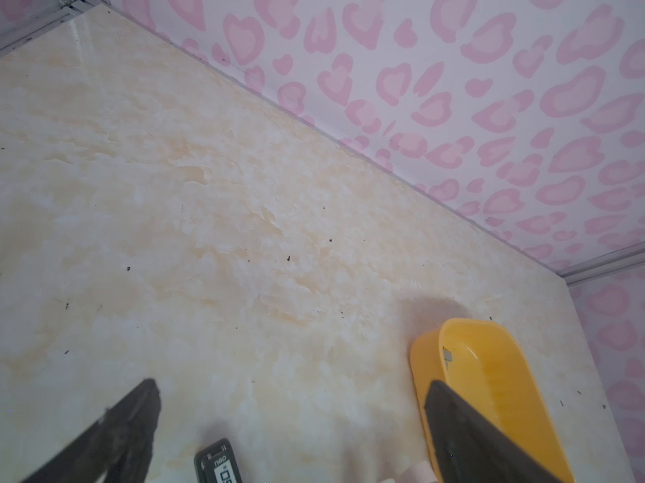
distance the spot at pixel x=572, y=219 and the yellow tray at x=499, y=367 41.3cm
Depth reading at the yellow tray at x=499, y=367? 43.0cm
Can you estimate how far the spot at pixel x=442, y=59 is from the spot at pixel x=63, y=143? 54.7cm
Who is nearer to the camera, the spot at pixel x=442, y=59 or the spot at pixel x=285, y=254? the spot at pixel x=285, y=254
Tell me if the spot at pixel x=489, y=144 is farther away than the spot at pixel x=150, y=128. (Y/N) Y
depth from camera for the spot at pixel x=572, y=219 65.0cm
how far away is the spot at pixel x=444, y=264 from the camera in this shot 53.6cm
I need the actual distance from the spot at pixel x=285, y=254 to the spot at pixel x=489, y=144, not the on-screen one. 44.4cm
